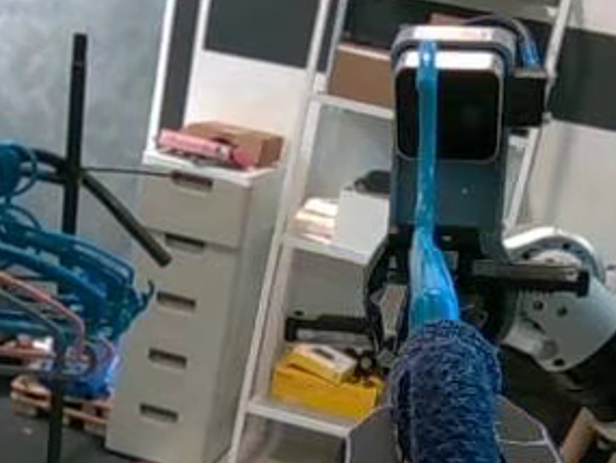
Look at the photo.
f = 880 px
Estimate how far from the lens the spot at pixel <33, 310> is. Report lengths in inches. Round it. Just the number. 30
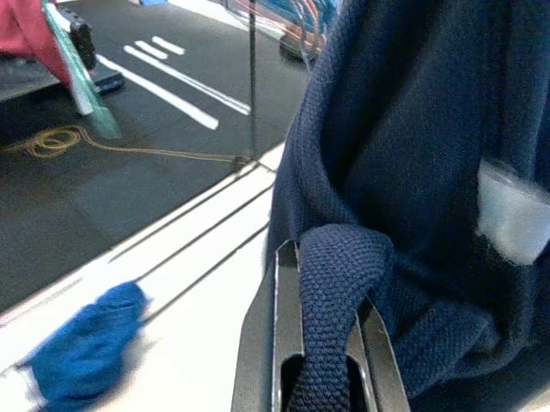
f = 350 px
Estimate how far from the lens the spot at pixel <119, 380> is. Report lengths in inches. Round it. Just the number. 30
